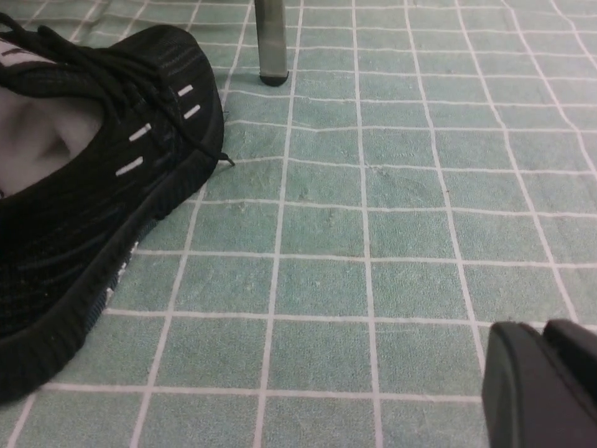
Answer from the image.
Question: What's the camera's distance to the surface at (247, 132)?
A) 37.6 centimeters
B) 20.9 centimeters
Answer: A)

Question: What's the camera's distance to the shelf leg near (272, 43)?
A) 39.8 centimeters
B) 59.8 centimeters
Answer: A)

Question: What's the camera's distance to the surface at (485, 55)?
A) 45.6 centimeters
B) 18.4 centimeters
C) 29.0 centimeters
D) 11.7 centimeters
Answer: A)

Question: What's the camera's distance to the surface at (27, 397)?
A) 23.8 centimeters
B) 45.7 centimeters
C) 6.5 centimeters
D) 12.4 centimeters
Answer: A)

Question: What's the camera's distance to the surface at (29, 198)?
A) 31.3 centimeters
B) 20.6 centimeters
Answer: B)

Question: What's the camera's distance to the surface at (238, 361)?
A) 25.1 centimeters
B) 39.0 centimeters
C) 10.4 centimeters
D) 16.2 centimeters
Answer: A)

